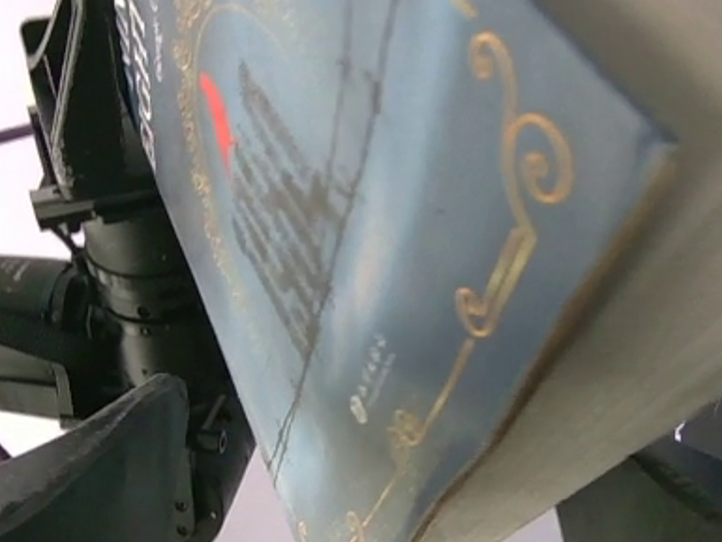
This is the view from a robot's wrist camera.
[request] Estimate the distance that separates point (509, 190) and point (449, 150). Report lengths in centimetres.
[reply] 0.9 cm
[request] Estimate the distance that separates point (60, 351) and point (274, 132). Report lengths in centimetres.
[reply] 22.7 cm
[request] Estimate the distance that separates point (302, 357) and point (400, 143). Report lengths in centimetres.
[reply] 6.3 cm
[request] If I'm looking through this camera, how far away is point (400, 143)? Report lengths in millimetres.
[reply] 85 mm
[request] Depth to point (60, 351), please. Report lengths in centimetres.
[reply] 30.8 cm
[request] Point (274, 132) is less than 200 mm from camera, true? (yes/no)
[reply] yes
